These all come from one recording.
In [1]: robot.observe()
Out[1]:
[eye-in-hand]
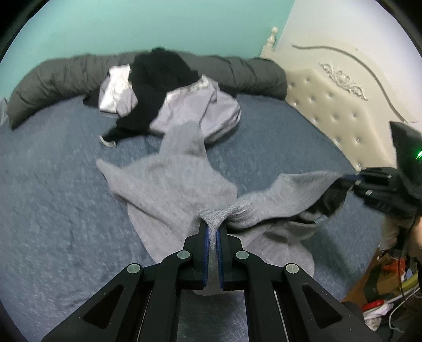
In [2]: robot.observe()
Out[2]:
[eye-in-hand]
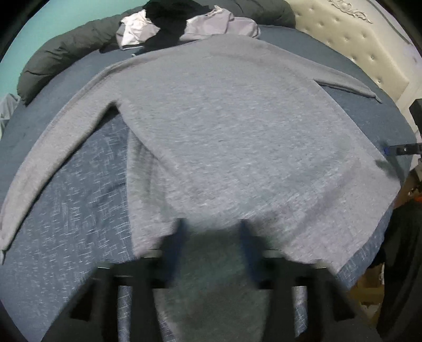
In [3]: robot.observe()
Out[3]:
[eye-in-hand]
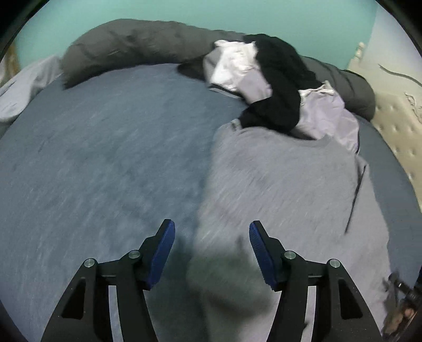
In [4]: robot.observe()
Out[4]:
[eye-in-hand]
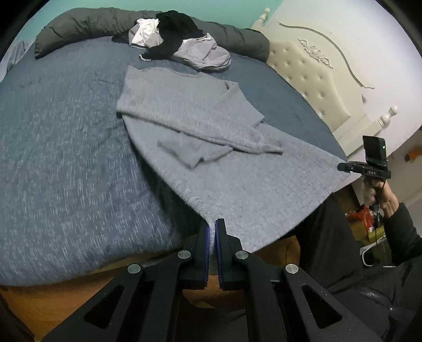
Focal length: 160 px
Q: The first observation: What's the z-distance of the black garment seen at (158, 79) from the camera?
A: 475 mm
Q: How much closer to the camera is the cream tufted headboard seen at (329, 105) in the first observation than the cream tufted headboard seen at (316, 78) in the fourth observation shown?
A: 120 mm
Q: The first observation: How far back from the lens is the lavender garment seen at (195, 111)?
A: 516 mm
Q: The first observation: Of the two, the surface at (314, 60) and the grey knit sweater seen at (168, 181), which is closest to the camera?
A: the grey knit sweater seen at (168, 181)
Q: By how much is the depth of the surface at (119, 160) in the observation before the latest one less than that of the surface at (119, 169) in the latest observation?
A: 48 mm
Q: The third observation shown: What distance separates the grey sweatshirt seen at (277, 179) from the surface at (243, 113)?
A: 167 mm
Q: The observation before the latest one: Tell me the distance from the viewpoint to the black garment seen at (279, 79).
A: 357 mm
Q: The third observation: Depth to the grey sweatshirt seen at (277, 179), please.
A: 242 mm
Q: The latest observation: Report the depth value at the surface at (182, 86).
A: 447 mm
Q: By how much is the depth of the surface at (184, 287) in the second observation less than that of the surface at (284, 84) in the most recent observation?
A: 854 mm
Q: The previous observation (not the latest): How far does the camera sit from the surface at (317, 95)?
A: 383 mm
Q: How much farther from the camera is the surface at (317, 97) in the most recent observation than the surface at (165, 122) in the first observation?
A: 424 mm
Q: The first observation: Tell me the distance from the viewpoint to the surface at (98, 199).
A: 287 mm
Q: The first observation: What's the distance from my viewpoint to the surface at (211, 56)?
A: 802 mm
